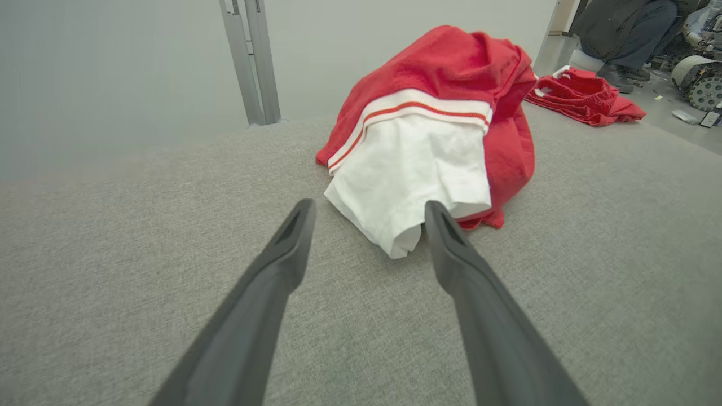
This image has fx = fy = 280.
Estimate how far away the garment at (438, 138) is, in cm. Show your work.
Actual size ≈ 15.1 cm
Edge pixels: (374, 243), (499, 39)
Apparent size = √((499 - 374)² + (243 - 39)²) = 239 px
Distance from the camera = focal length × actual size / apparent size = 280 × 15.1 / 239 = 17.7 cm
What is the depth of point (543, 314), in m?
0.170
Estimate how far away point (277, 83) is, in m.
0.627
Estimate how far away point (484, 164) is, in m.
0.173
